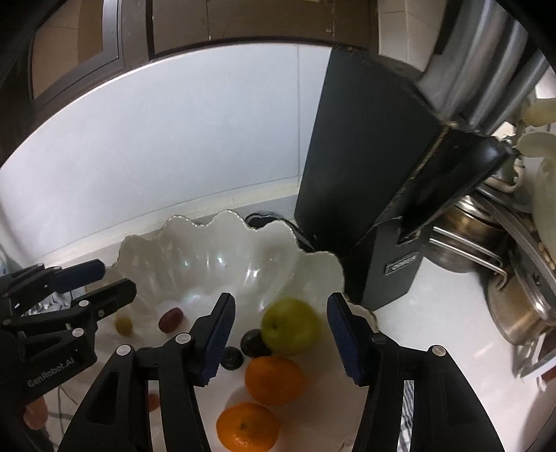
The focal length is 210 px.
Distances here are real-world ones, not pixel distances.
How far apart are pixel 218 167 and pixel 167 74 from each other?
0.442 feet

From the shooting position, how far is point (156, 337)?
18.1cm

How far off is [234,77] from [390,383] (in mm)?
269

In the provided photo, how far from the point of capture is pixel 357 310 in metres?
0.140

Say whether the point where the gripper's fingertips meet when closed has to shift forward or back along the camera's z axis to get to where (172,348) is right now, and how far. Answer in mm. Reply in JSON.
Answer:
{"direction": "back", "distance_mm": 63}

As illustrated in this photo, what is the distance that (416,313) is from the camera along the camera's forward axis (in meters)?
0.201

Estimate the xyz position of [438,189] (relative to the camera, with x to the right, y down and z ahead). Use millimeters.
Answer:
(80, -25, 86)

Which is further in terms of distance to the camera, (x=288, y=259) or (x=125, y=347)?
(x=288, y=259)

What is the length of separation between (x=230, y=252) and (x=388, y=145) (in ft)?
0.591

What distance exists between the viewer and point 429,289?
0.724 feet

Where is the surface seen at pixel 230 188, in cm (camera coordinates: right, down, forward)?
(-6.8, -6.8, 27.7)

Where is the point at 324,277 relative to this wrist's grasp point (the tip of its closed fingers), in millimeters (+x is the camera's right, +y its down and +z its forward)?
(35, -4, 47)

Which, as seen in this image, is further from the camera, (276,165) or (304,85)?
(276,165)

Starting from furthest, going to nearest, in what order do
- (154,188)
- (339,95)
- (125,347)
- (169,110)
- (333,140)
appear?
1. (154,188)
2. (169,110)
3. (333,140)
4. (339,95)
5. (125,347)

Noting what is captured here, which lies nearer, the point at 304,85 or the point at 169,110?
the point at 169,110

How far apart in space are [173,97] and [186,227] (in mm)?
148

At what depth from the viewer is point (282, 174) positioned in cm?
28.8

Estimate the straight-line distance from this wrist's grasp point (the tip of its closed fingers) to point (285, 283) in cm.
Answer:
7.3

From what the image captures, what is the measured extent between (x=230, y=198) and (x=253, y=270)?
4.53 inches

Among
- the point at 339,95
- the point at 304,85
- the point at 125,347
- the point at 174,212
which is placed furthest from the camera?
the point at 174,212

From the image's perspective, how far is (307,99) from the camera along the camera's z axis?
0.223 m

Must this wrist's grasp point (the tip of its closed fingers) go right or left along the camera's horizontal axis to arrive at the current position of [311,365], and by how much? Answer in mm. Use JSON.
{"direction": "right", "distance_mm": 24}

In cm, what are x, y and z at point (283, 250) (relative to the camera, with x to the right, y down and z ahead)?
(0.2, 1.1, 20.4)

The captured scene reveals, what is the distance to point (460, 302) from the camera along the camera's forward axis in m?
0.199

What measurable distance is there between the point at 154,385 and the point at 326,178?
25.4cm

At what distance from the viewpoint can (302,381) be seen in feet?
0.435

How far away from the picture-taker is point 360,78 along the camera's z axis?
0.312 feet
